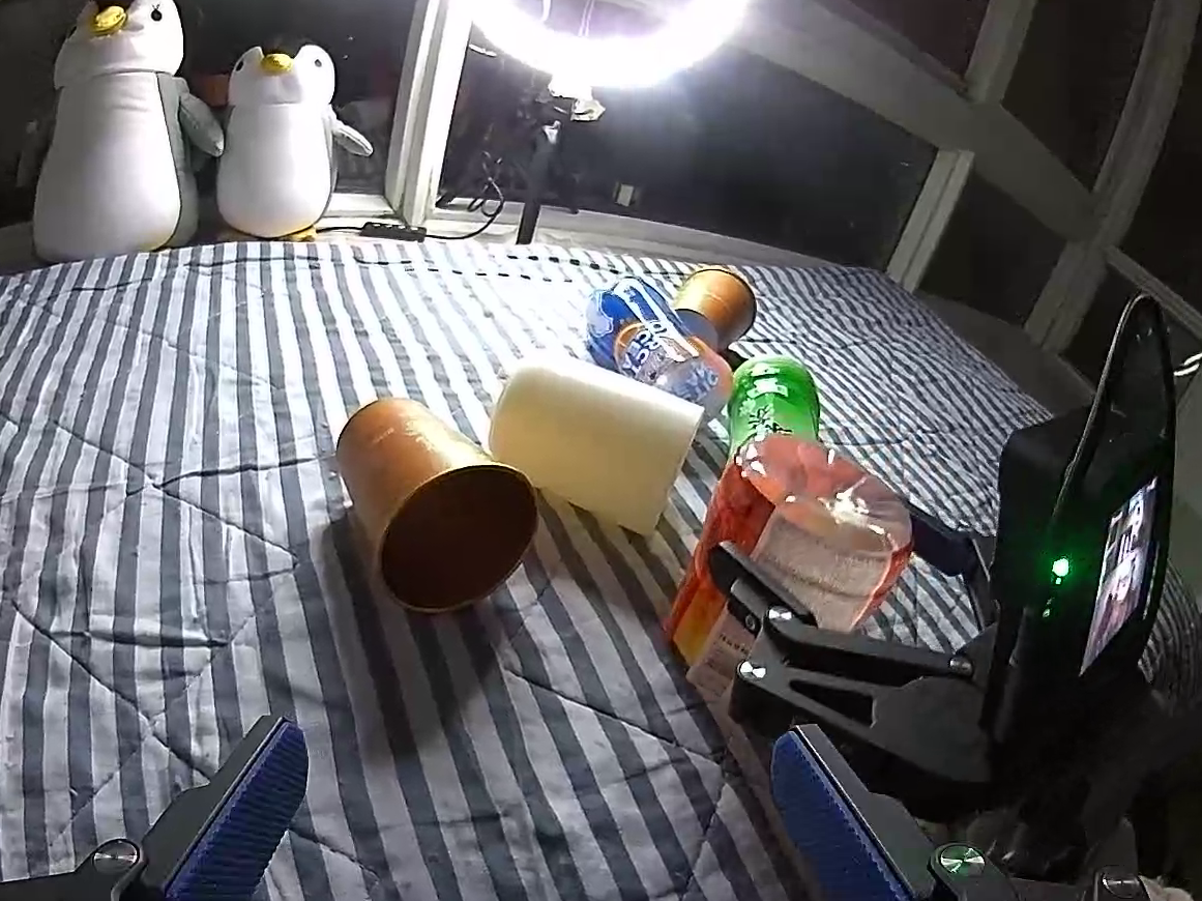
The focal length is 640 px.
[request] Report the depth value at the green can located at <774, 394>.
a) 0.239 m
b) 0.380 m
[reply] b
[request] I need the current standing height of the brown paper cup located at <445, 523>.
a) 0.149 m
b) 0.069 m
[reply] b
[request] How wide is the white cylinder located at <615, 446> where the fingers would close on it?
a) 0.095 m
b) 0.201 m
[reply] a
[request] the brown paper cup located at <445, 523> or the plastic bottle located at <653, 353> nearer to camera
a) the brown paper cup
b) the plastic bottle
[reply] a
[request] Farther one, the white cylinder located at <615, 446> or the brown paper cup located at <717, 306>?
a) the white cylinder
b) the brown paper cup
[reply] b
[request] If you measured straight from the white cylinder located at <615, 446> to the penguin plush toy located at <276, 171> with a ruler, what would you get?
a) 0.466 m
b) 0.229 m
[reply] a
